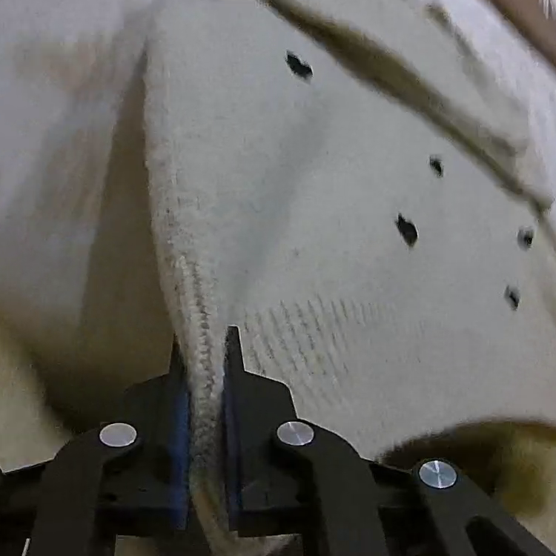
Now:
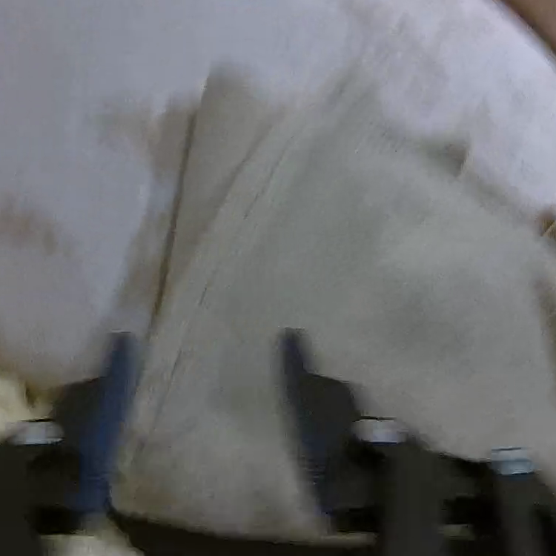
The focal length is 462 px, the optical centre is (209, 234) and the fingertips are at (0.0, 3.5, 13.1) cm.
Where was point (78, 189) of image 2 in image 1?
out of view
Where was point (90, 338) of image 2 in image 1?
[15, 249]
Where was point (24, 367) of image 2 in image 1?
out of view
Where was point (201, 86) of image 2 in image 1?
[108, 19]
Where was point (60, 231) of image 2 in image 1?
out of view
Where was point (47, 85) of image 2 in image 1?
out of view
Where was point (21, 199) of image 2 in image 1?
out of view
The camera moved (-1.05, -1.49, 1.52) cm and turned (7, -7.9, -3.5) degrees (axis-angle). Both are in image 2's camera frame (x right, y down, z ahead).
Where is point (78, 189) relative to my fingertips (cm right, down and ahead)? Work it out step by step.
In image 1: out of view, so can't triangulate
Estimated depth ≈ 20.1 cm
Right of the camera ≈ -5.9 cm
Down from the camera ≈ -2.0 cm
Offset = (right, down, depth) − fingertips = (-5.9, -2.0, 20.1) − (0.0, 3.5, 13.1) = (-5.9, -5.5, 7.0) cm
Is that point where the fingertips would close? no
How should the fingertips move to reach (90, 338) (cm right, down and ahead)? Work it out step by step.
In image 1: (15, 249)
Lens distortion: too large to triangulate
Estimated depth ≈ 17.9 cm
Right of the camera ≈ -4.8 cm
Down from the camera ≈ 4.2 cm
Offset = (right, down, depth) − fingertips = (-4.8, 4.2, 17.9) − (0.0, 3.5, 13.1) = (-4.8, 0.7, 4.8) cm
Is that point where the fingertips would close? no
